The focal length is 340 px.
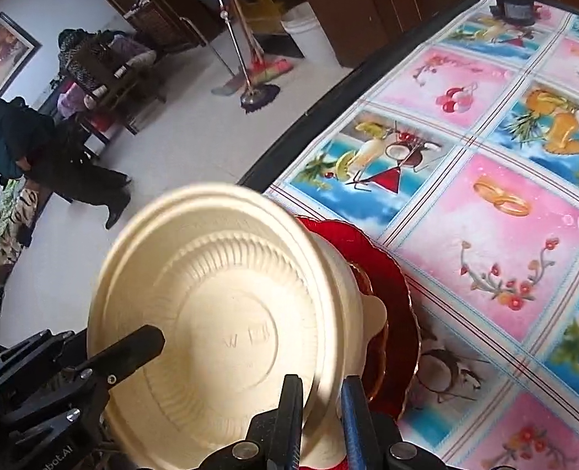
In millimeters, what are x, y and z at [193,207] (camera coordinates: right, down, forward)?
(-48, -15, 165)

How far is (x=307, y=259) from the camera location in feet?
0.419

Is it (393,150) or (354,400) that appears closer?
(354,400)

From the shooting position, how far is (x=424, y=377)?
8.14 inches

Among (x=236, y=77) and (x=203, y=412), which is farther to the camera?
(x=236, y=77)

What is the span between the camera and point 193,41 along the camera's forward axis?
10.604 ft

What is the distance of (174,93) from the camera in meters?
2.809

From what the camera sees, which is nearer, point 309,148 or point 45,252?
point 309,148

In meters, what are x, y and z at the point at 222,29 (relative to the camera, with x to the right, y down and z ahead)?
(-0.749, -2.257, 3.136)

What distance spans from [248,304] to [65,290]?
8.672ft

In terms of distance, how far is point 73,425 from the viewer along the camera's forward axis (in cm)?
9.8

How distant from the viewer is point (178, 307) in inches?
7.24

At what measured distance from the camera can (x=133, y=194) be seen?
2203mm

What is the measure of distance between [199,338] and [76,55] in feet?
9.743

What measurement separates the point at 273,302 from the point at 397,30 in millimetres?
1576

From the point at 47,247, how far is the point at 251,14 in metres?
2.791

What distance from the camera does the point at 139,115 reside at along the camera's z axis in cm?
293.0
